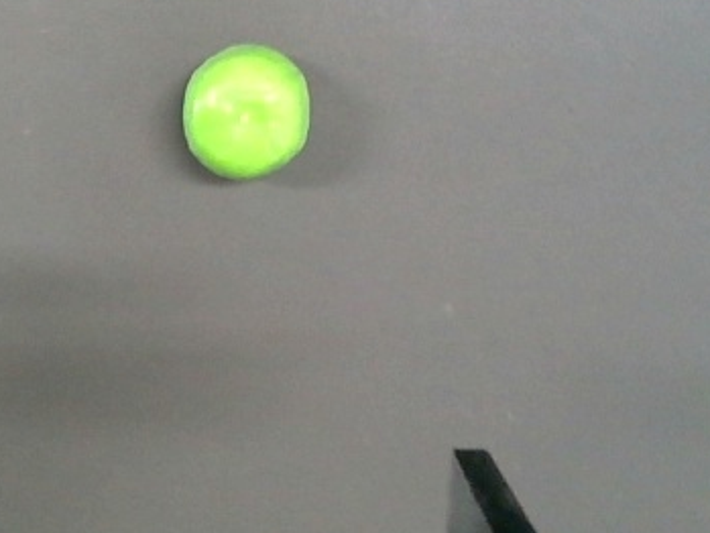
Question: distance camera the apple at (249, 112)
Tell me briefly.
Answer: Around 39.3 cm.

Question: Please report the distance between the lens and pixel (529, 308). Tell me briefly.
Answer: 52.6 cm or so.

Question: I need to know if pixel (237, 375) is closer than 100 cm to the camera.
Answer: Yes

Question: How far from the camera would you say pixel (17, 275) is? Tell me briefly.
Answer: 48.4 cm.

